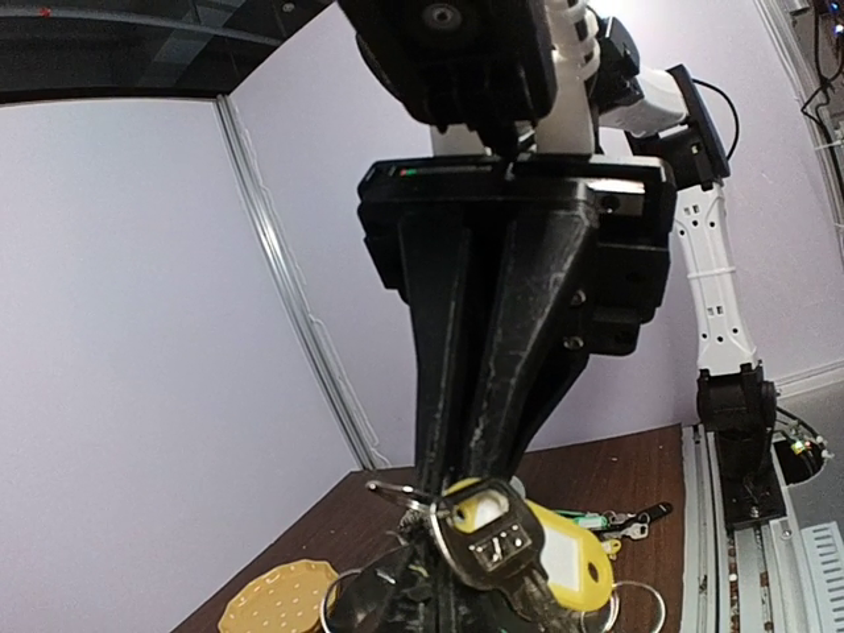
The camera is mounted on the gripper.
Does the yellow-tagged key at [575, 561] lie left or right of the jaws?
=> Right
